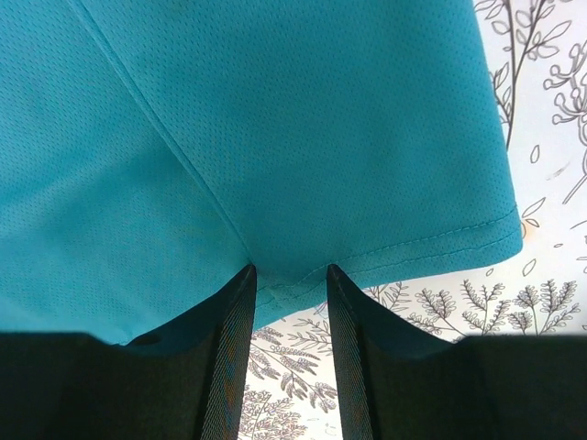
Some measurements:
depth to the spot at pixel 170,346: 7 centimeters
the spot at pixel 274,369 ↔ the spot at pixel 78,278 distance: 11 centimeters
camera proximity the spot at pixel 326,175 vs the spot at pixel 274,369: the spot at pixel 326,175
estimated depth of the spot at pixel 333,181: 13 centimeters
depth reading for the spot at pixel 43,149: 12 centimeters
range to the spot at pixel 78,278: 15 centimeters
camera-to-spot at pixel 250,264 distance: 14 centimeters
